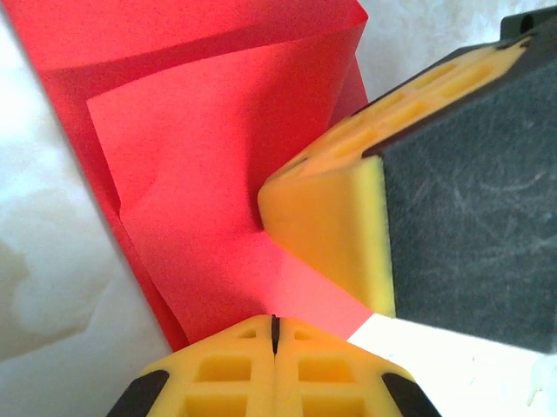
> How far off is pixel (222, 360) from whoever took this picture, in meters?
0.072m.
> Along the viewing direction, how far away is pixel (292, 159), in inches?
3.8in.
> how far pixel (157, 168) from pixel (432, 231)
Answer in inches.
2.3in.
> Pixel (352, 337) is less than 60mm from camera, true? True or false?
False.
